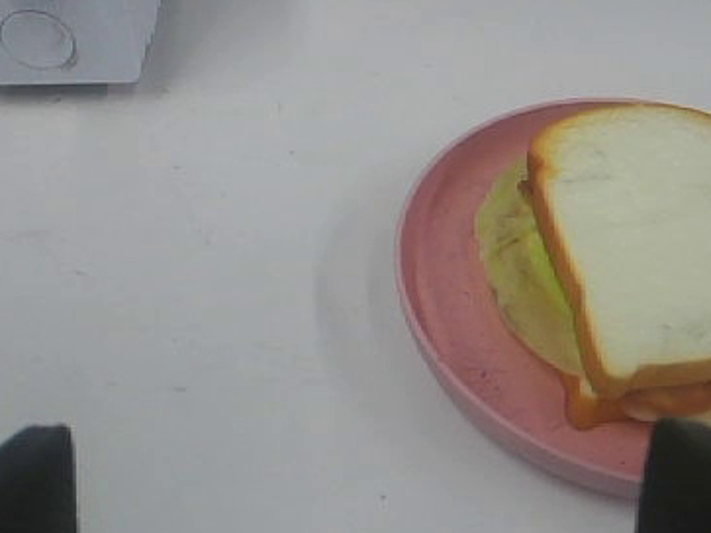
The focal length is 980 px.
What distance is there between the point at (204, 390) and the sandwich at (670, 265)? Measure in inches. My estimate is 7.7 in.
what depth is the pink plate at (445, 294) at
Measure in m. 0.433 m, roughly.
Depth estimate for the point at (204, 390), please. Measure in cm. About 41.2 cm from the camera.
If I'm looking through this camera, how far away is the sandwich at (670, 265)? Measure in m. About 0.385 m.
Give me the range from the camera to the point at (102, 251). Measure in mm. Approximately 460 mm.
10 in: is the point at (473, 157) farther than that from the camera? yes
